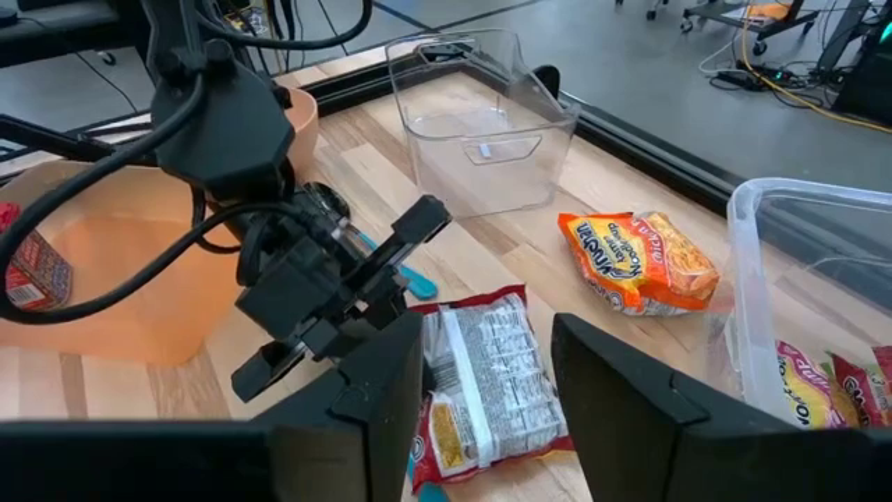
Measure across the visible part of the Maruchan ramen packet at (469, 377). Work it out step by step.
Real size ~ 12.0 cm
Opposite edges: (451, 303), (491, 466)
Size in the image = sqrt((491 - 451)**2 + (466 - 303)**2) = 168 px
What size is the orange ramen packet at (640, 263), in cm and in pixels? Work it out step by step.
Real size ~ 10.8 cm
Opposite edges: (579, 264), (712, 262)
Size in the image = sqrt((712 - 579)**2 + (264 - 262)**2) = 133 px
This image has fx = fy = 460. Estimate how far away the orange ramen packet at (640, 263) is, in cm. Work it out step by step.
Distance from the camera = focal length * real size / size in the image = 460 * 10.8 / 133 = 37.4 cm
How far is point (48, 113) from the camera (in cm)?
243.7
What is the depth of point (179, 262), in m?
0.46
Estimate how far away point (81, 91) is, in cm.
262.5
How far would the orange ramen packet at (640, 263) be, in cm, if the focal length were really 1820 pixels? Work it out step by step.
Distance from the camera = focal length * real size / size in the image = 1820 * 10.8 / 133 = 147.8 cm
